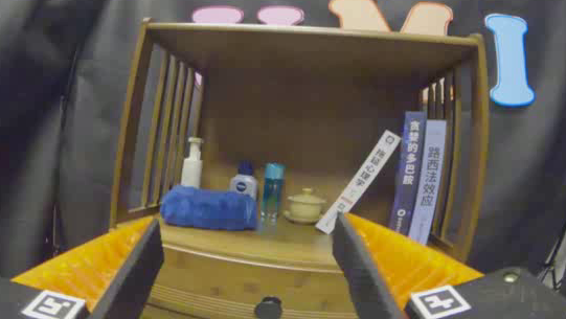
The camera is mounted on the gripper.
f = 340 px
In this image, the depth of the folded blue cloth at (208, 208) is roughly fifty-seven centimetres.
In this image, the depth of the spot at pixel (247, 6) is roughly eighty-eight centimetres.
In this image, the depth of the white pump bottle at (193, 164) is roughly seventy-three centimetres.
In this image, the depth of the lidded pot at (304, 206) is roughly sixty-nine centimetres.
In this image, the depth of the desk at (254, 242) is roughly fifty-five centimetres.
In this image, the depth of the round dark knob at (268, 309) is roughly forty-one centimetres.
